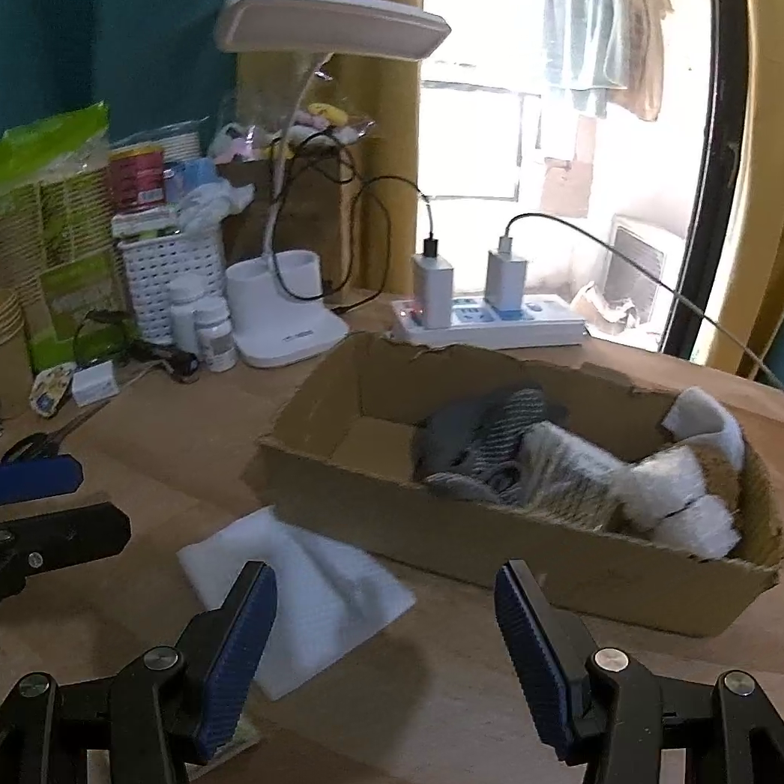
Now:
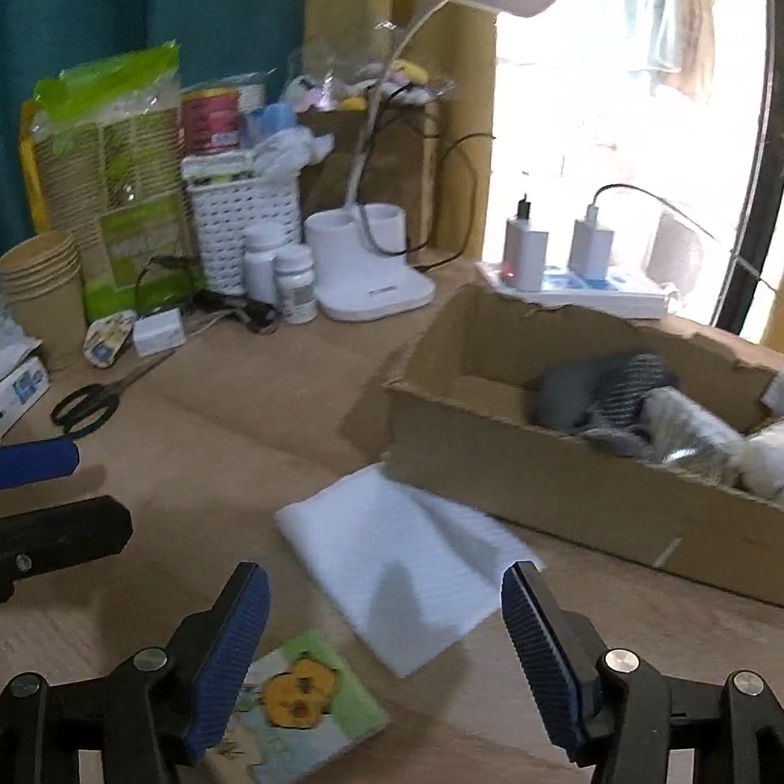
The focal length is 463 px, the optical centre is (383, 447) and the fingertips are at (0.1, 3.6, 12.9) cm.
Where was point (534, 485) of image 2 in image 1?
[394, 526]
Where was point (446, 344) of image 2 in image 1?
[333, 391]
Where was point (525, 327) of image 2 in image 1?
[413, 369]
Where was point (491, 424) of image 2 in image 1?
[342, 473]
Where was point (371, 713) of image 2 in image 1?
[244, 729]
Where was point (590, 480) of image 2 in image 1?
[439, 521]
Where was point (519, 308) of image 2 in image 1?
[407, 351]
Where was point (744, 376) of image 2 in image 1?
[641, 402]
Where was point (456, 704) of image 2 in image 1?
[325, 725]
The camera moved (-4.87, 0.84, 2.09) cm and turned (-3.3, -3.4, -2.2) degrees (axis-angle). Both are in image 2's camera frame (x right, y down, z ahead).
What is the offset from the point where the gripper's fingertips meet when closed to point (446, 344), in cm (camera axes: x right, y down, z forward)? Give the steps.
In image 1: (333, 391)
Lens distortion: small
Without the rotation = (333, 391) rotated by (3.3, 3.4, 2.2) degrees = (363, 363)
Shift in x = 363 - 446 = -83 px
Pixels from centre = 363 - 383 = -20 px
Depth = (focal length * move right - pixels from centre * move ahead) / shift = (463 * (-4.87) - (-20) * 2.09) / (-83) = (-2254.81 - (-41.8)) / (-83) = -2213.01 / (-83) = 26.7 cm
Right of the camera ≈ 3.7 cm
Down from the camera ≈ -6.1 cm
Offset = (right, down, depth) - fingertips = (3.7, -6.1, 26.7) - (0.1, 3.6, 12.9) = (3.6, -9.7, 13.8) cm
Is that point where the fingertips would close? no
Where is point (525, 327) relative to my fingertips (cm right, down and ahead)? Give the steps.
In image 1: (413, 369)
Lens distortion: too large to triangulate
Depth by eye ≈ 27.3 cm
Right of the camera ≈ 8.8 cm
Down from the camera ≈ -7.5 cm
Offset = (right, down, depth) - fingertips = (8.8, -7.5, 27.3) - (0.1, 3.6, 12.9) = (8.7, -11.1, 14.4) cm
Is that point where the fingertips would close? no
